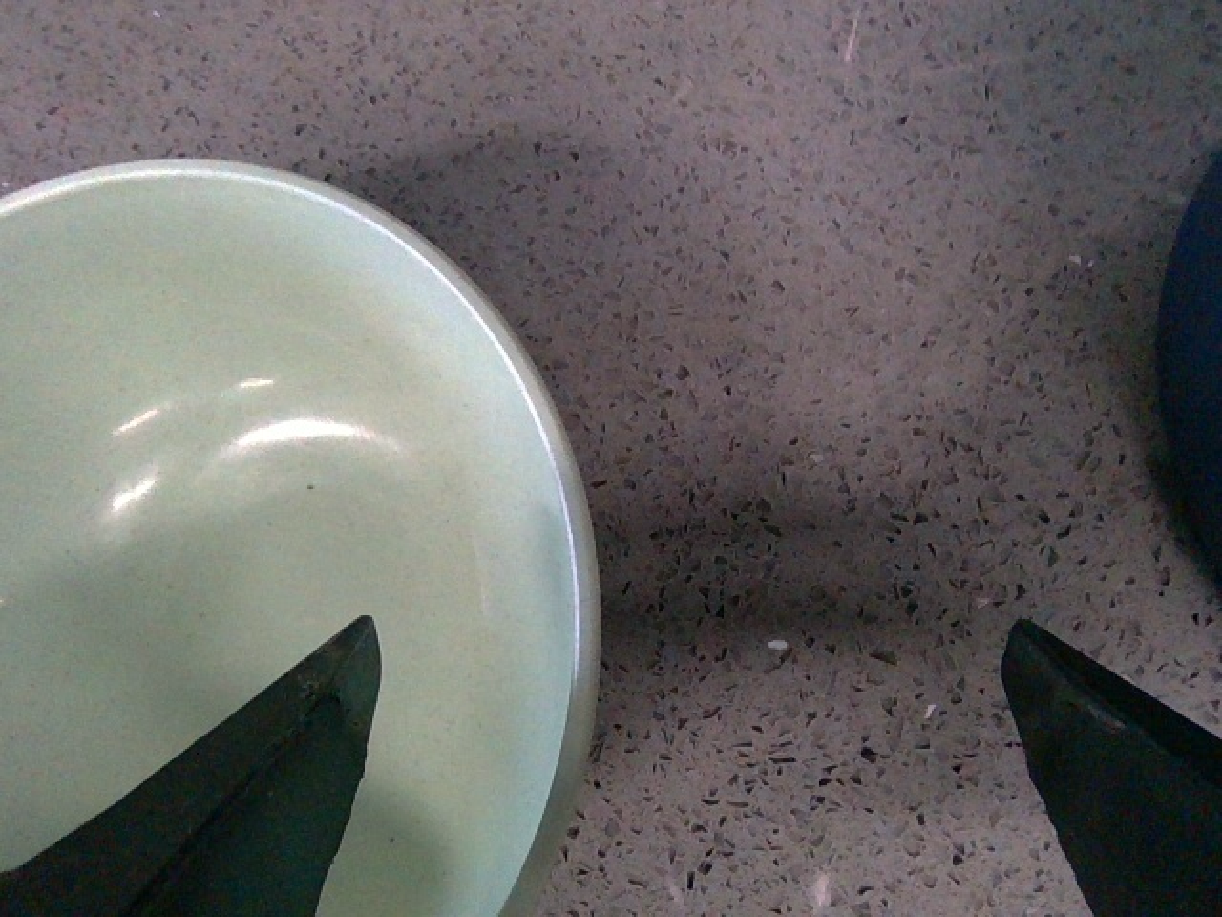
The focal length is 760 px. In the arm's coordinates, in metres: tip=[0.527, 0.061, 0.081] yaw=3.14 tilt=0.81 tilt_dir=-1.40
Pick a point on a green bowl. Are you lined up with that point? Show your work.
Green bowl: pixel (277, 430)
Where the gripper would land if lowered vertically: (690, 648)
Error right in the picture ≈ -0.078 m
Error up in the picture ≈ 0.040 m
Picture right, in the arm's axes = (cos(yaw), sin(yaw)) = (cos(3.14), sin(3.14)) = (-1.000, 0.002)
Picture up, in the arm's axes = (-sin(yaw), cos(yaw)) = (-0.002, -1.000)
Move = error right × picture right + error up × picture up = -0.078 × (-1.000, 0.002) + 0.040 × (-0.002, -1.000) = (0.078, -0.040) m
Target = tip + move = (0.527, 0.061) + (0.078, -0.040) = (0.605, 0.021) m
Distance to move = √(0.078² + (-0.040)²) = 0.088 m
Lined up (within 0.02 m)? 0.088 ≥ 0.02, so no
